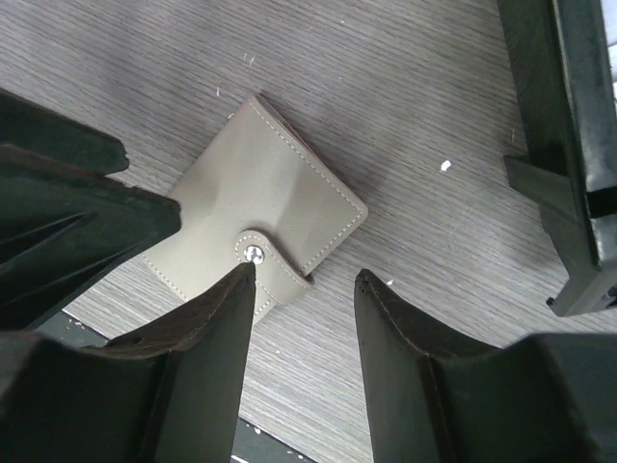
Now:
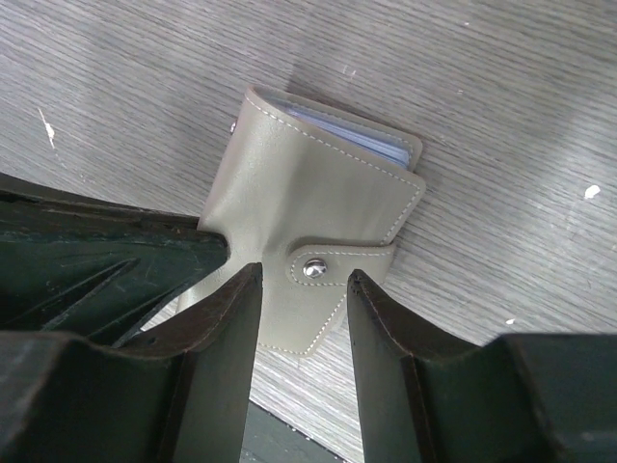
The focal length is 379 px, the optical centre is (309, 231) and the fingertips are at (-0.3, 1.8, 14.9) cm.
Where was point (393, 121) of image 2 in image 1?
[286, 103]
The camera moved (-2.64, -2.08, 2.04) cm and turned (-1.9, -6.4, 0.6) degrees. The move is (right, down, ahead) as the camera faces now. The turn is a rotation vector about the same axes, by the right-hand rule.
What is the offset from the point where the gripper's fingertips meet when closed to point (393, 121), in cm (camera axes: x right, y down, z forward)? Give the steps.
Same point in image 1: (286, 103)
Lens distortion: small
With the camera's turn undone = (286, 103) rotated by (1.9, 6.4, -0.6) degrees = (327, 89)
Shift in x = 327 − 393 = -66 px
Pixels from centre = 327 − 309 = 18 px
Depth = (focal length × move right − pixels from centre × move ahead) ÷ shift = (379 × (-2.64) − 18 × 2.04) ÷ (-66) = (-1000.56 − 36.72) ÷ (-66) = -1037.28 ÷ (-66) = 15.7 cm
Right of the camera = (x − centre x) × depth ÷ focal length = (393 − 309) × 15.7 ÷ 379 = 3.5 cm
Down from the camera = (y − centre y) × depth ÷ focal length = (121 − 231) × 15.7 ÷ 379 = -4.6 cm
From the fingertips = (right, down, depth) − fingertips = (3.5, -4.6, 15.7) − (-0.3, 1.8, 14.9) = (3.8, -6.4, 0.8) cm
Would the fingertips close on that exact spot? no
